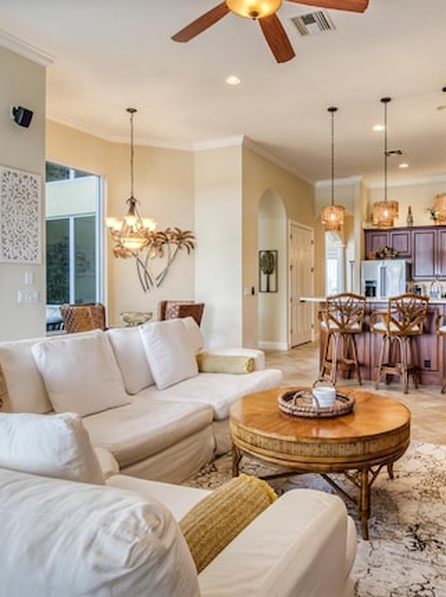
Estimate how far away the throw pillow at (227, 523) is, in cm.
118.9
